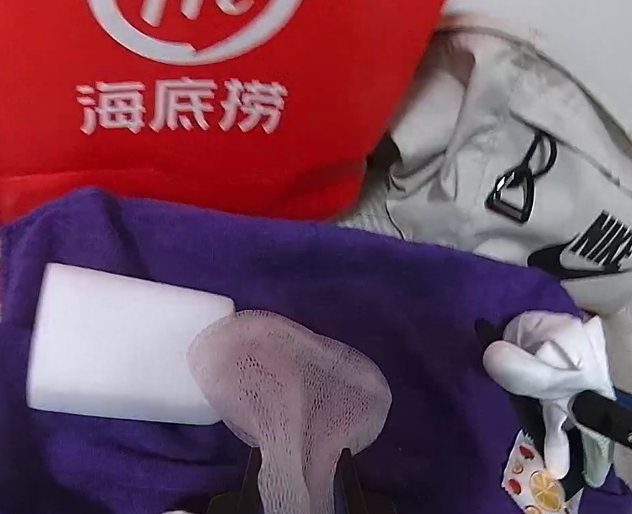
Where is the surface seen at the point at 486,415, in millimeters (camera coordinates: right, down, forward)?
(102, 88, 216)

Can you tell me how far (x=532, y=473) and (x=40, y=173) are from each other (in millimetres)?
318

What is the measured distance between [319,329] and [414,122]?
14.5 cm

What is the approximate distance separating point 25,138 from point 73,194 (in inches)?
1.60

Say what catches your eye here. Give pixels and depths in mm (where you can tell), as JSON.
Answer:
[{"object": "white mesh net", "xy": [299, 399]}, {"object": "white sponge block", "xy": [117, 352], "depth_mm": 131}, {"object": "stiff red paper bag", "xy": [197, 43], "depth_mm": 157}]

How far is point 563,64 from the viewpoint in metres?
0.206

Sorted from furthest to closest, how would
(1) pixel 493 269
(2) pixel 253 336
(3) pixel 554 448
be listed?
(1) pixel 493 269 > (3) pixel 554 448 > (2) pixel 253 336

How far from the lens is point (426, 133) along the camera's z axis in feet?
0.829

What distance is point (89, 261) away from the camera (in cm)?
17.0

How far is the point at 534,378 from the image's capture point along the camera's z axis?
0.171 m

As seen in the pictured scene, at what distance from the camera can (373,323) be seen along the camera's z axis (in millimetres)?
236

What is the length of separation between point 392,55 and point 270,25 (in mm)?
63

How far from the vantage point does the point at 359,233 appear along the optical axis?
23.7 cm

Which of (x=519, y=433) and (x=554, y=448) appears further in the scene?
(x=519, y=433)

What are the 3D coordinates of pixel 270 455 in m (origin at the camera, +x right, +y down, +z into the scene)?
(-0.013, 0.058, 0.111)

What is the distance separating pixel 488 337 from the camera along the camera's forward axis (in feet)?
0.853

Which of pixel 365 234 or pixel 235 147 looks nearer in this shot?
pixel 235 147

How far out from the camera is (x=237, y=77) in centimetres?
17.6
